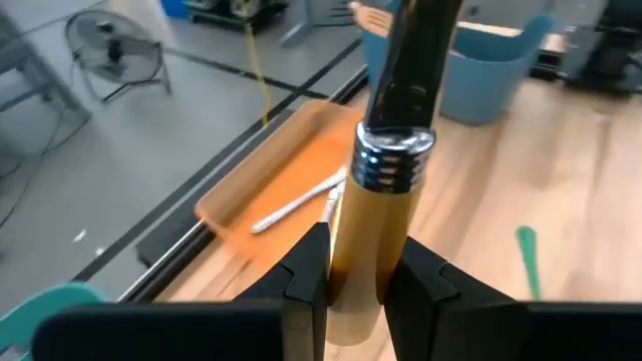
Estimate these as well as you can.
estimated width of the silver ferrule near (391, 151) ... 1.3 centimeters.
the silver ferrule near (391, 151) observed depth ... 5.8 centimeters.
